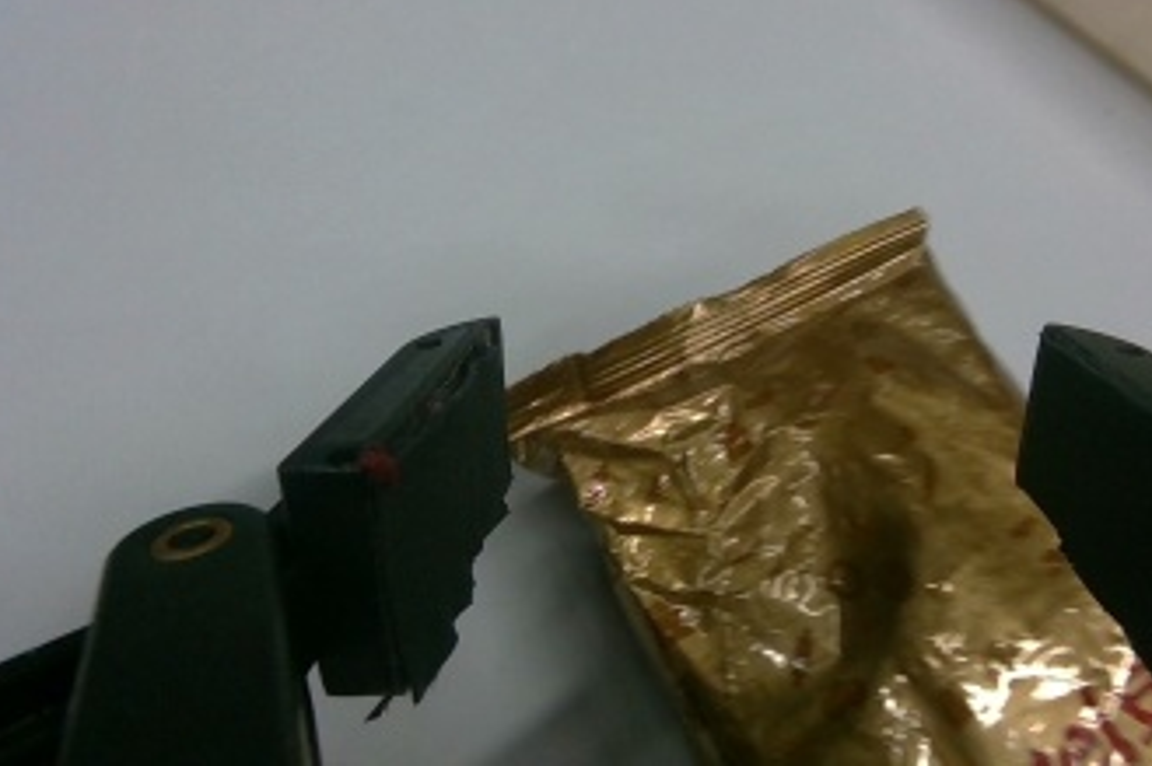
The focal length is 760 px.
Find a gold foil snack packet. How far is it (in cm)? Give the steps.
Pixel: (831, 505)
Edges: (686, 715), (1021, 492)
Size in the image = √((1021 - 686)² + (715 - 492)²) = 402 px
True size ≈ 5.3 cm
Depth = focal length · true size / size in the image = 760 · 5.3 / 402 = 10.0 cm
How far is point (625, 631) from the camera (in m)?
0.118
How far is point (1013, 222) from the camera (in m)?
0.187
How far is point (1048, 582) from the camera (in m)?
0.094
